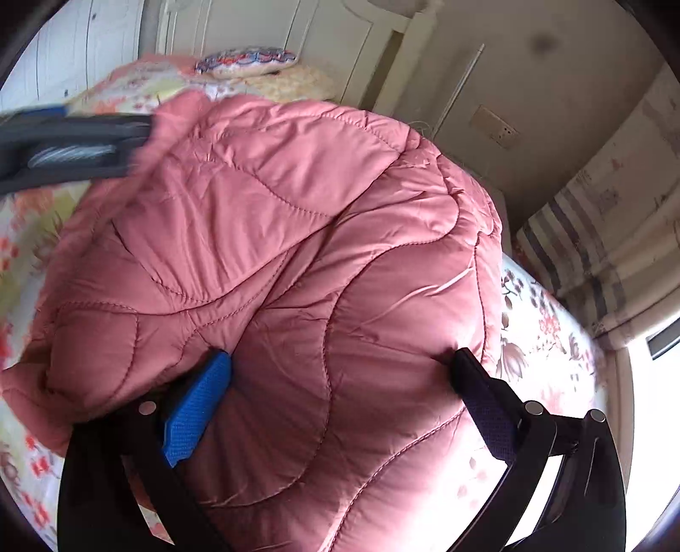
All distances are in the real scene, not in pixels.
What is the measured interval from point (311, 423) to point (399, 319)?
54mm

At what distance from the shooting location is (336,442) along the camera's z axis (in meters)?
0.086

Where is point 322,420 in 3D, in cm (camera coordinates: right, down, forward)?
(-0.7, 5.3, 9.1)

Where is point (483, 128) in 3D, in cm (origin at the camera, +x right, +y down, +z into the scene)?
(52.1, -56.1, 73.7)

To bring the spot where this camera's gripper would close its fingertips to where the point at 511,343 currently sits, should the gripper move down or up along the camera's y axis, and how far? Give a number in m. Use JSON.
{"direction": "down", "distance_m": 0.036}

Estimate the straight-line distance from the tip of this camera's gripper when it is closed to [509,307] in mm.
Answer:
267

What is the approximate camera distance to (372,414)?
0.294 ft

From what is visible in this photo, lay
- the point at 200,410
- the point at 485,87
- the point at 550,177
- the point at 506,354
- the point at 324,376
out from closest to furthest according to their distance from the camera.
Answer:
the point at 200,410 < the point at 324,376 < the point at 506,354 < the point at 485,87 < the point at 550,177

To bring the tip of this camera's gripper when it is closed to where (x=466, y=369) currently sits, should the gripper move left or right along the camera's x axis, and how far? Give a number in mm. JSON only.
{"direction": "right", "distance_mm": 49}

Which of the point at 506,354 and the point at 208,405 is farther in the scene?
the point at 506,354

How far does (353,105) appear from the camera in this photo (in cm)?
85.6

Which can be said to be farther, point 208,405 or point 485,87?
point 485,87

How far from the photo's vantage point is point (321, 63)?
0.755 metres

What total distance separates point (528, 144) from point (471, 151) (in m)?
0.237

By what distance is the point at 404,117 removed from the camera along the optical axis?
0.838 m

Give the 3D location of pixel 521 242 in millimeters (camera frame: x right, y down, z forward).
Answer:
(555, -122, 666)

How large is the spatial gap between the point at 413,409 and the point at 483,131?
1.018m

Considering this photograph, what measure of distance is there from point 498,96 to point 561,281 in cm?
65.6

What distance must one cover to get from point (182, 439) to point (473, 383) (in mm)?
104

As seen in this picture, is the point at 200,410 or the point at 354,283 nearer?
the point at 200,410

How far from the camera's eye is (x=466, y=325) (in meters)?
0.112

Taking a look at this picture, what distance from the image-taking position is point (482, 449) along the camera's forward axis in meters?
0.179

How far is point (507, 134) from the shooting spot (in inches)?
27.84

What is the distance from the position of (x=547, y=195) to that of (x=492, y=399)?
3.646 ft

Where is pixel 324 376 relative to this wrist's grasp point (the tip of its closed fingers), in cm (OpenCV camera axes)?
(-0.8, 0.0, -3.2)

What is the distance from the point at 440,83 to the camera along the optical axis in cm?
68.2

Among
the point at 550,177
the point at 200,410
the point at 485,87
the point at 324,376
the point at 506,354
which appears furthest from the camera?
the point at 550,177
